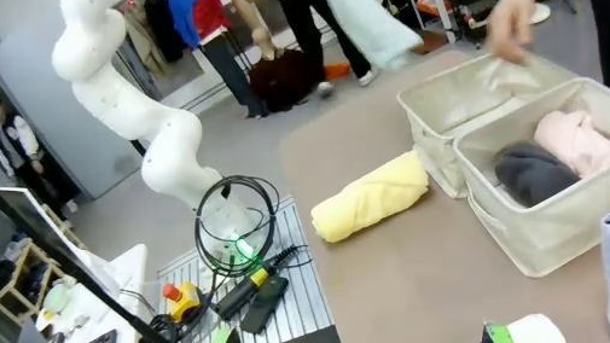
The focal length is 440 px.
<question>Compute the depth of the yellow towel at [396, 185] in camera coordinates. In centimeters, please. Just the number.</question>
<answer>77.5</answer>
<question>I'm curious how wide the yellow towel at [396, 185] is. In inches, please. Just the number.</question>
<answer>3.3</answer>
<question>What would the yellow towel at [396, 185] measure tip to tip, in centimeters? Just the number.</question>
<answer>22.0</answer>
